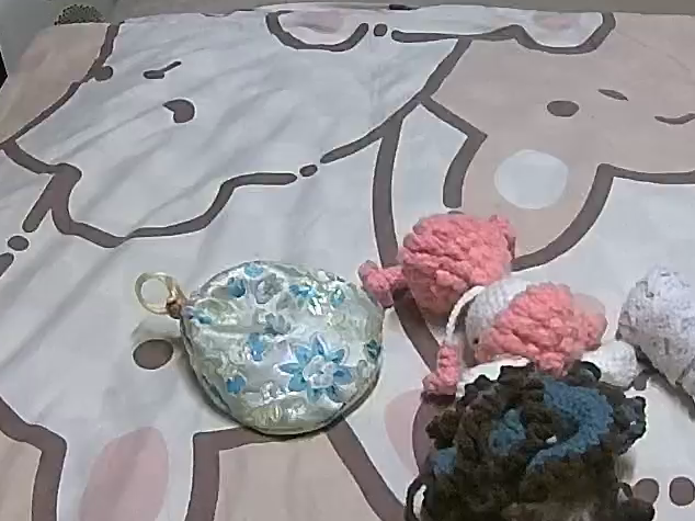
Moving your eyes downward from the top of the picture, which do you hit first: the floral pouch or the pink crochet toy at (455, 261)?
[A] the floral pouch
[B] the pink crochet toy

[B]

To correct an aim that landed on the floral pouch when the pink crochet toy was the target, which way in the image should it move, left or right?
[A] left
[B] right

[B]

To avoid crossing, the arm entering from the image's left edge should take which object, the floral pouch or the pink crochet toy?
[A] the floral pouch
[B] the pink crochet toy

[A]

